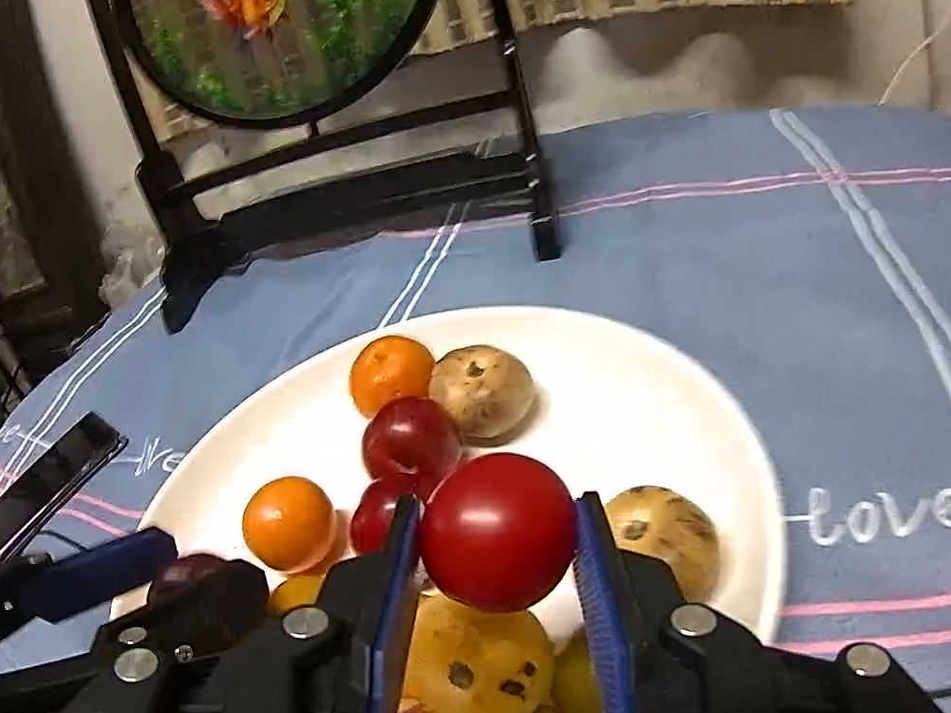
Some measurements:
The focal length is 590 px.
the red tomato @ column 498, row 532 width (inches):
1.2
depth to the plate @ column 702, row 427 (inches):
8.1
